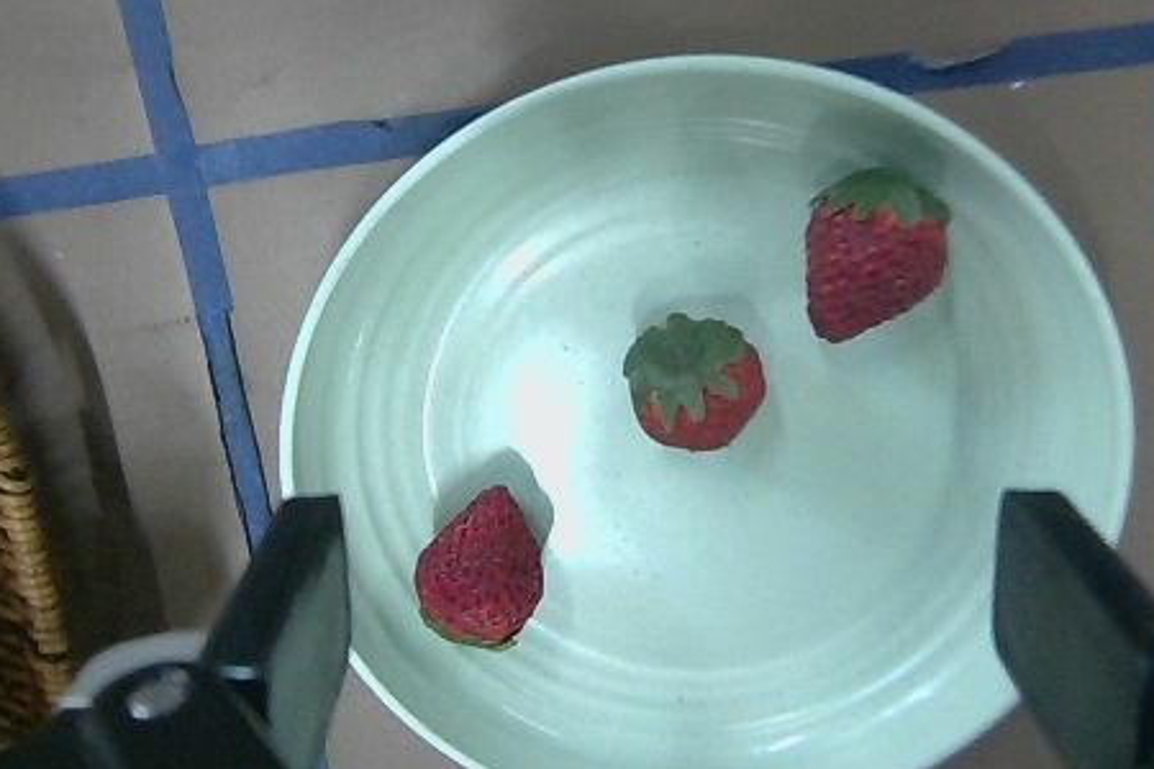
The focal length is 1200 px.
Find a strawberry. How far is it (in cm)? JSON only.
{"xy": [875, 239], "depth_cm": 25.3}
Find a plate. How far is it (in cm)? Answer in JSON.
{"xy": [755, 644], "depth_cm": 31.0}
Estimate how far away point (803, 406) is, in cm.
29.2
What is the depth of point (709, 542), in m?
0.30
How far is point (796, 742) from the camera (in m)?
0.31
